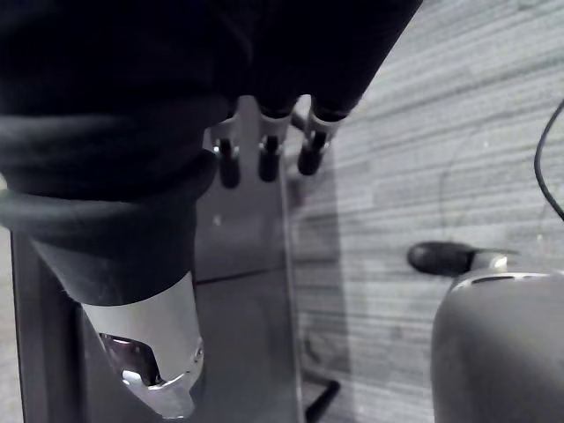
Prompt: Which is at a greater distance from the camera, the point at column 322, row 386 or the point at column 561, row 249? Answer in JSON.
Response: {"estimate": "point at column 322, row 386"}

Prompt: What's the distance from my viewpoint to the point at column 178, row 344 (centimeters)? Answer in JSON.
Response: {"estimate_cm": 7.7}

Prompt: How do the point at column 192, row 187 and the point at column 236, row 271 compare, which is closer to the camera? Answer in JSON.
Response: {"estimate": "point at column 192, row 187"}

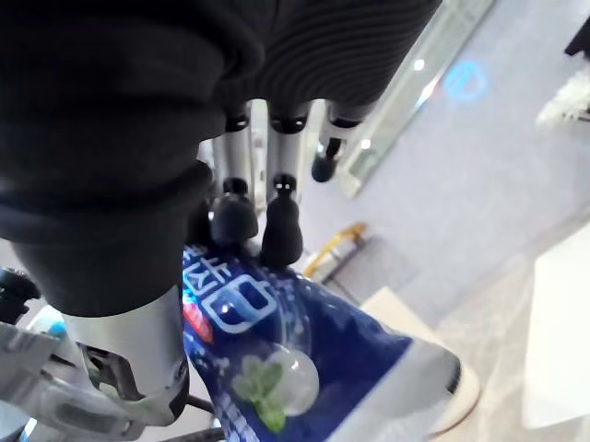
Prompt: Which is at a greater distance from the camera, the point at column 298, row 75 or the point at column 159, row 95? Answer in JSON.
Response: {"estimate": "point at column 298, row 75"}

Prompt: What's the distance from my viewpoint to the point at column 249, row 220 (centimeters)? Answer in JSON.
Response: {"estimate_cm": 12.6}

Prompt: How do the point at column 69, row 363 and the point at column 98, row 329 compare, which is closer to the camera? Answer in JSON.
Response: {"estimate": "point at column 98, row 329"}

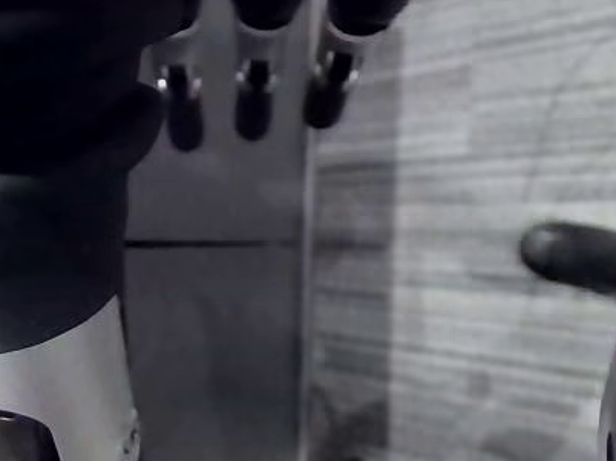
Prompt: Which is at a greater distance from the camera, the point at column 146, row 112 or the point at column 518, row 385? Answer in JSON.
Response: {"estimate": "point at column 518, row 385"}

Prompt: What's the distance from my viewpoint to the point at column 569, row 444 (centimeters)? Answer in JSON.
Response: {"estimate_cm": 52.4}

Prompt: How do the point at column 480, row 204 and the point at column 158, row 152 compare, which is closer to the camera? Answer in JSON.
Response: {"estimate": "point at column 158, row 152"}

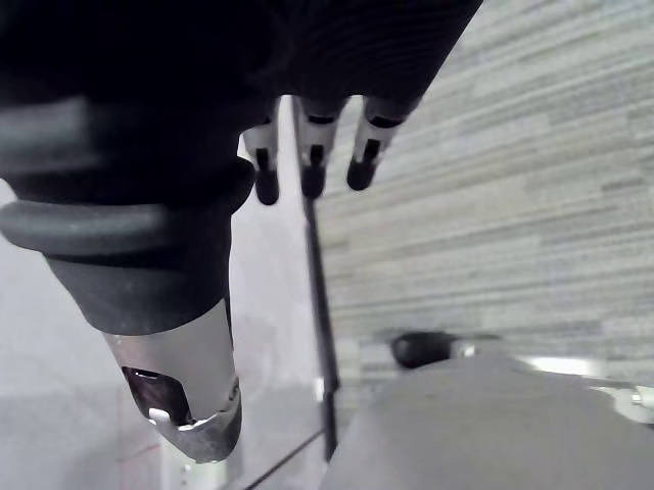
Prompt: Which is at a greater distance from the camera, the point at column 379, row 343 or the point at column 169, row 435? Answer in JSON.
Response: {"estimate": "point at column 379, row 343"}

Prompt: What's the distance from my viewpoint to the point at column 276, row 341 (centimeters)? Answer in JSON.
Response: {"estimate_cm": 47.5}

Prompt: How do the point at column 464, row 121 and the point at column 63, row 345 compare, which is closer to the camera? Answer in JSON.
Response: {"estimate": "point at column 63, row 345"}

